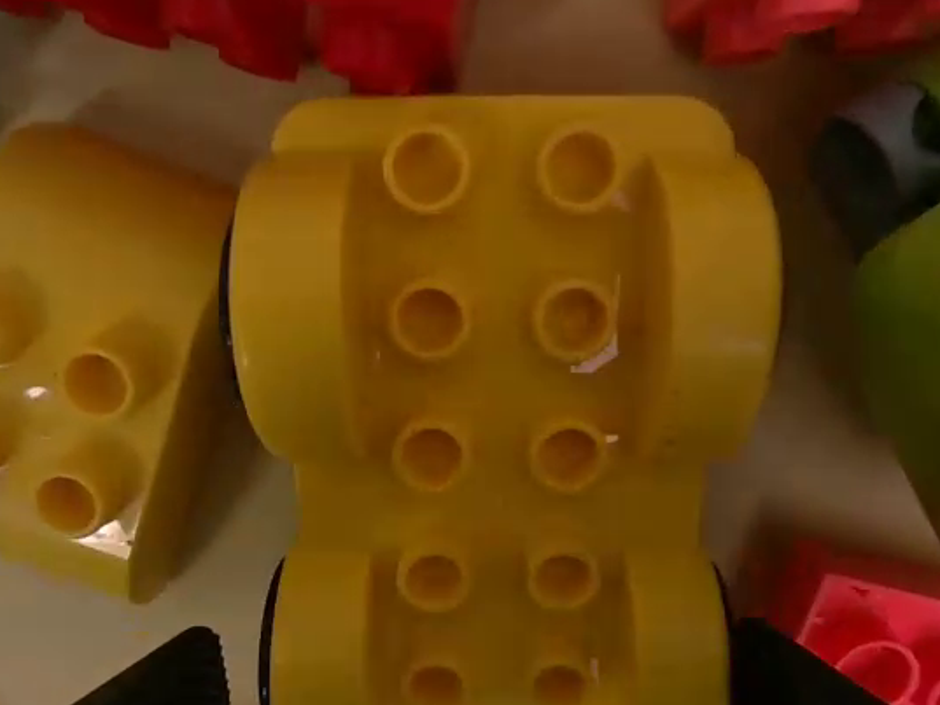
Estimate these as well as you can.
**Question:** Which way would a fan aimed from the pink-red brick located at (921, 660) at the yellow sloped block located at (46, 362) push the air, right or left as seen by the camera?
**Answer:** left

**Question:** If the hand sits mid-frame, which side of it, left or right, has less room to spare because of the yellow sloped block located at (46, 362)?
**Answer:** left

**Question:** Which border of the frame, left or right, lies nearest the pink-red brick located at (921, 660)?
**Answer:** right

